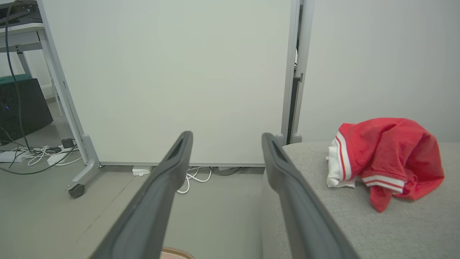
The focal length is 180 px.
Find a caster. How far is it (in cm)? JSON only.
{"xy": [77, 191], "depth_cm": 79.2}
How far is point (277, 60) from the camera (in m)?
0.67
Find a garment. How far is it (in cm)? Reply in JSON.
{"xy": [383, 149], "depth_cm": 24.9}
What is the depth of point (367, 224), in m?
0.24
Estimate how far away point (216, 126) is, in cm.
80.0
